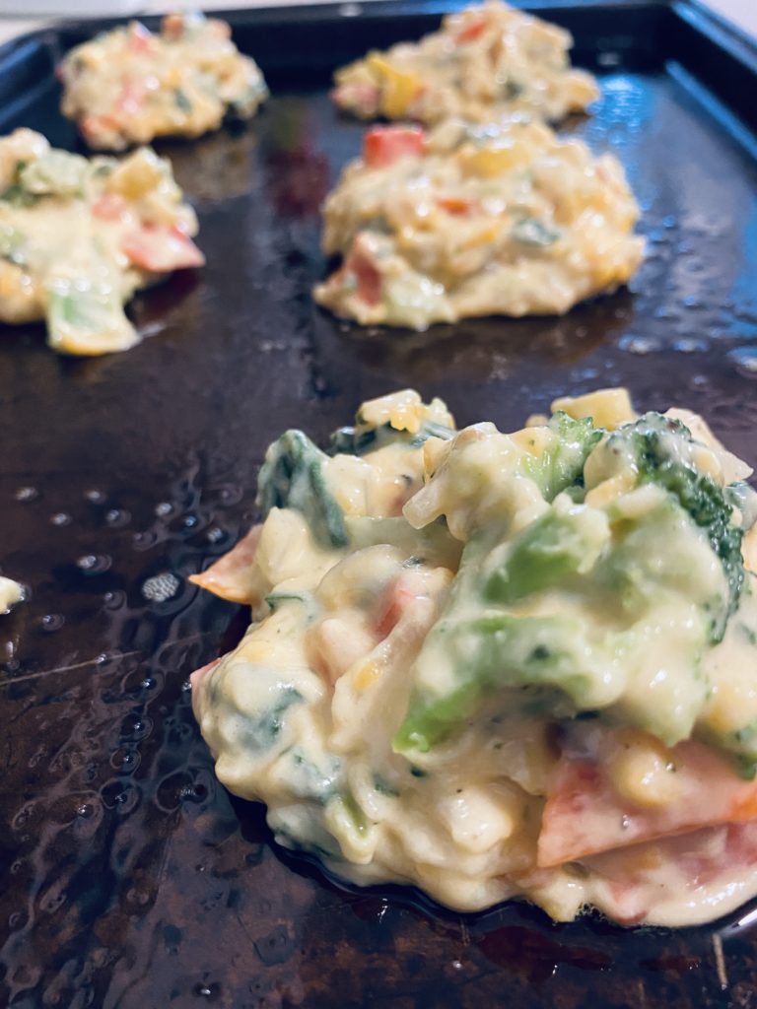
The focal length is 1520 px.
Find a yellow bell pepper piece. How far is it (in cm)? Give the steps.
Position in the image: (598, 407)
Endpoints: (551, 406), (635, 411)
Size in the image = √((635 - 551)² + (411 - 406)²) = 84 px
True size ≈ 1.1 cm
Distance = focal length · true size / size in the image = 1520 · 1.1 / 84 = 19.9 cm
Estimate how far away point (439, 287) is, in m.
0.274
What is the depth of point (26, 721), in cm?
19.6
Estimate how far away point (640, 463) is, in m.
0.167
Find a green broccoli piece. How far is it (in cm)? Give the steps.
Position in the image: (688, 494)
Endpoints: (644, 415), (737, 606)
Size in the image = √((737 - 644)² + (606 - 415)²) = 212 px
True size ≈ 2.3 cm
Distance = focal length · true size / size in the image = 1520 · 2.3 / 212 = 16.5 cm
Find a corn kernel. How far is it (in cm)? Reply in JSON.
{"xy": [644, 771], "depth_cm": 16.4}
